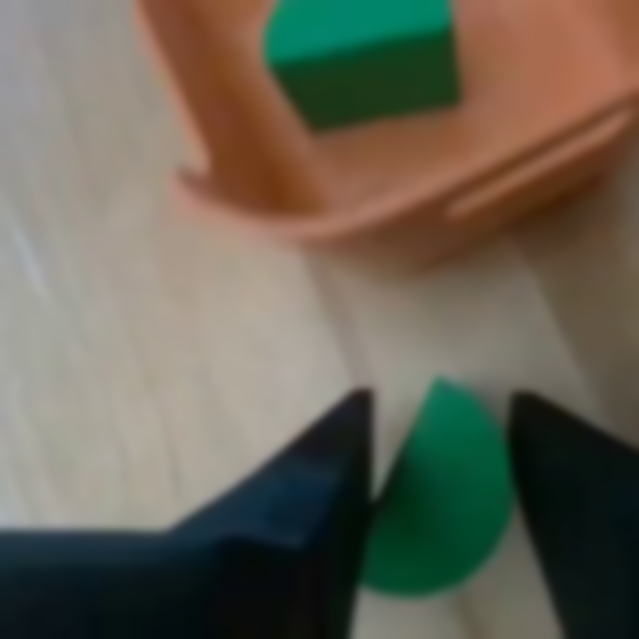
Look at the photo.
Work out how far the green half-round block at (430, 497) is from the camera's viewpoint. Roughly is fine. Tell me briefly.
Looks like 100 mm.
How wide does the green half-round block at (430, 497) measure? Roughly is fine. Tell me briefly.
Around 22 mm across.
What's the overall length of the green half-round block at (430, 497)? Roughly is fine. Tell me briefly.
About 36 mm.
